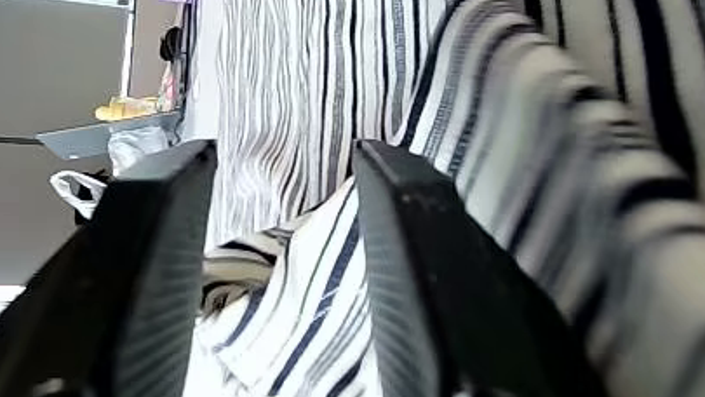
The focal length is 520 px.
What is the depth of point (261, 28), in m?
0.304
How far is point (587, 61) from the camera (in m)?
0.098
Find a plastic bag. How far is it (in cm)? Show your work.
Location: (129, 141)
Edge pixels: (110, 157), (160, 129)
Apparent size = √((160 − 110)² + (157 − 129)²) = 57 px
Actual size ≈ 10.5 cm
Depth = focal length × actual size / apparent size = 520 × 10.5 / 57 = 95.8 cm
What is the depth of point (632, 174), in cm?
8.1
